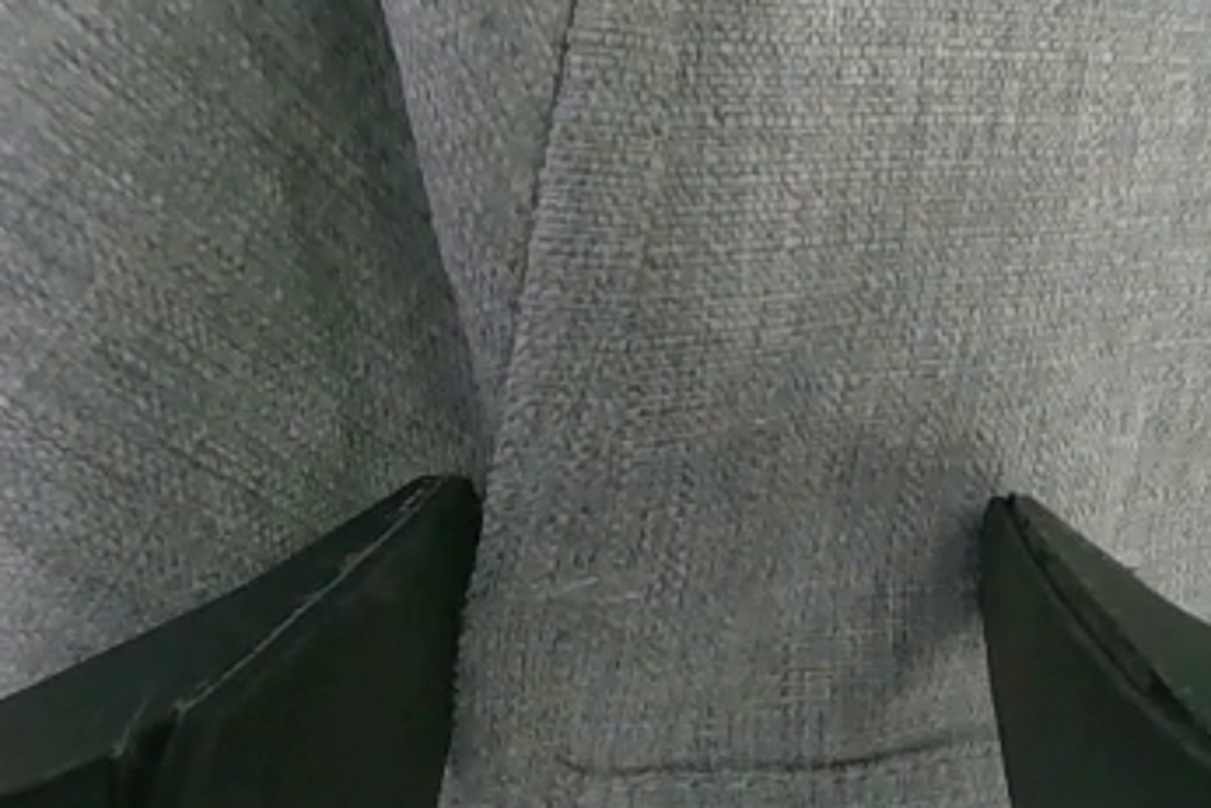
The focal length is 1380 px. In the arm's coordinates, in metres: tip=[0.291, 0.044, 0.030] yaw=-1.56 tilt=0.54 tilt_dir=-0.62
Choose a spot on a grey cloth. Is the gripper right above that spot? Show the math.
Grey cloth: at (761, 36)
Spot straight below the gripper: (727, 523)
Gap right in the image ~ 0.005 m
Gap up in the image ~ 0.053 m
Image right, in the arm's axes = (cos(yaw), sin(yaw)) = (cos(-1.56), sin(-1.56)) = (0.011, -1.000)
Image up, in the arm's axes = (-sin(yaw), cos(yaw)) = (1.000, 0.011)
Move = gap right * image right + gap up * image up = 0.005 * (0.011, -1.000) + 0.053 * (1.000, 0.011) = (0.053, -0.004) m
Goal = tip + move = (0.291, 0.044) + (0.053, -0.004) = (0.344, 0.040) m
Length of the move = sqrt(0.053**2 + (-0.004)**2) = 0.053 m
Lined up (within 0.02 m)? 0.053 >= 0.02, so no
